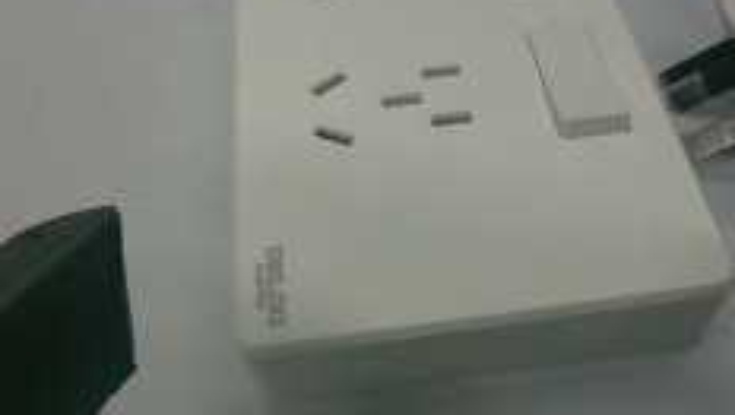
How far back is the point at column 666, row 77 relative to the point at column 609, row 302, as seen by the camera? Use a full sentence.
Answer:
The depth of the point at column 666, row 77 minus the depth of the point at column 609, row 302 comes out to 3.7 cm.
I want to know how far the point at column 369, row 407 is from the camera. Use a full sentence.
Answer:
The camera is separated from the point at column 369, row 407 by 13.2 cm.
How far into the scene is the point at column 638, row 217, counting from the camera? Use a full sentence.
Answer:
From where the picture was taken, the point at column 638, row 217 is about 12.1 cm away.
The point at column 286, row 356 — depth? Use a full sentence.
Answer:
Looking through the camera, the point at column 286, row 356 is about 11.6 cm away.
